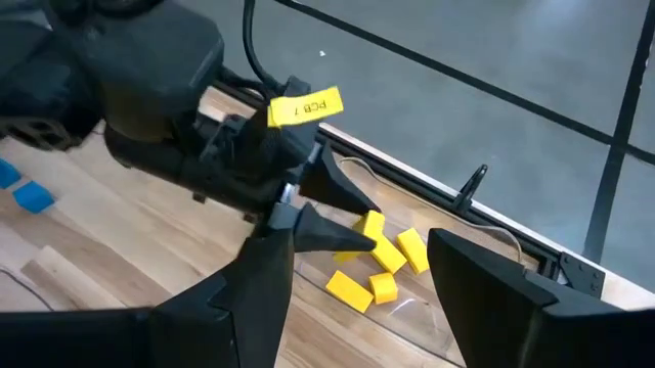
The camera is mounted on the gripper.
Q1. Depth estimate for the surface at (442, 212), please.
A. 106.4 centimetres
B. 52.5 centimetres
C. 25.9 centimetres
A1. B

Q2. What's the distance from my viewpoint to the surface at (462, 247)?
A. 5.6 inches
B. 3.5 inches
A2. B

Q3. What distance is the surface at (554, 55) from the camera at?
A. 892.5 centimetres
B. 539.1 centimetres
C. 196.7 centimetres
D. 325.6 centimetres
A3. C

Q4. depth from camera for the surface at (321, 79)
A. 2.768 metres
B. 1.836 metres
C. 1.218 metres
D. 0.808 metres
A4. B

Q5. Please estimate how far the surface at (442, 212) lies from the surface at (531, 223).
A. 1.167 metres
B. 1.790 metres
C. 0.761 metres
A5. A

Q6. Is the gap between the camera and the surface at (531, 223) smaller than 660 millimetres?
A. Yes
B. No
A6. B

